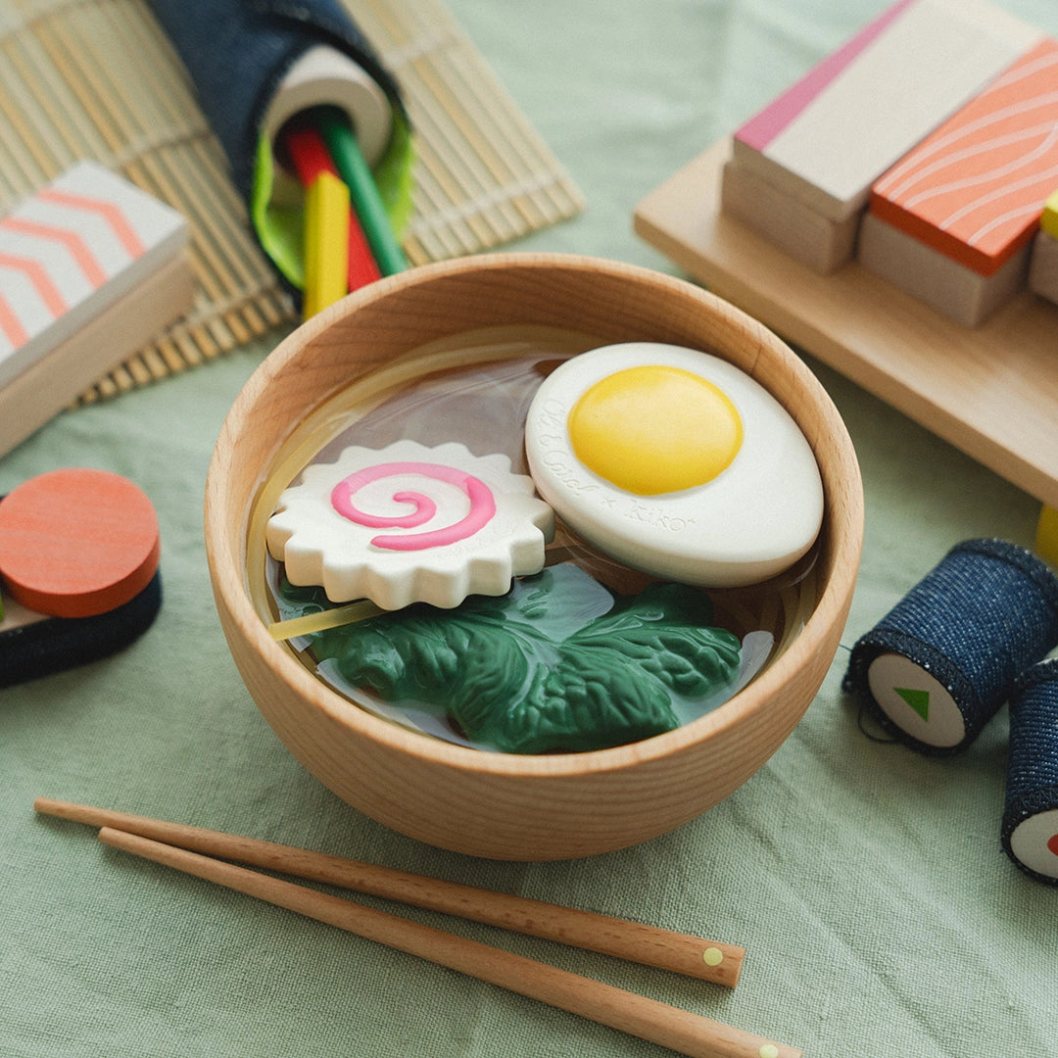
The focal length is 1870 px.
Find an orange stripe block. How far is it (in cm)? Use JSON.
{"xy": [103, 212], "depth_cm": 41.3}
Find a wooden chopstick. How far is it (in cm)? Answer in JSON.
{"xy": [436, 893], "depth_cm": 34.4}
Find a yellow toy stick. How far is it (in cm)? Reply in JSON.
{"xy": [326, 242], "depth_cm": 40.4}
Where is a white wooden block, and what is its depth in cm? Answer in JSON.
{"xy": [937, 273], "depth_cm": 39.8}
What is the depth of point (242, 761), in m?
0.369
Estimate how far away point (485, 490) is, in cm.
34.1
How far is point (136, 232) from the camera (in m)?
0.410
